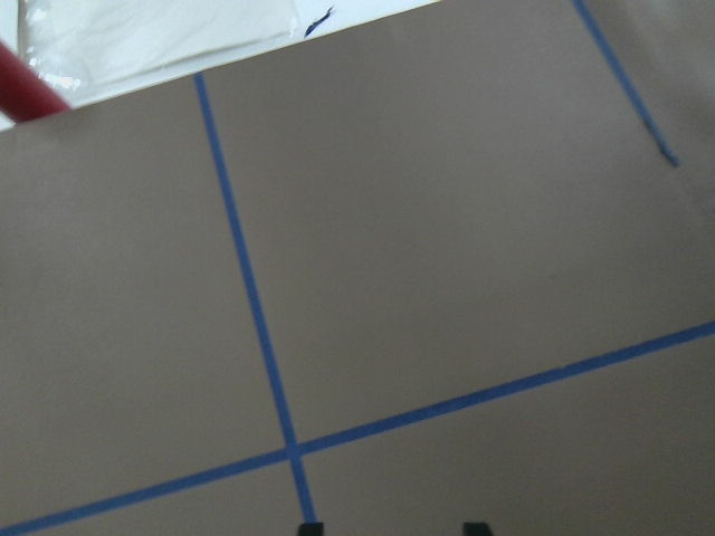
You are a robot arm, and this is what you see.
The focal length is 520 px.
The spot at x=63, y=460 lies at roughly 42.0 cm from the camera.
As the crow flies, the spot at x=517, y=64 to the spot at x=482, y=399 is 31.0 cm.
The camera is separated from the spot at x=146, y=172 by 48.5 cm.
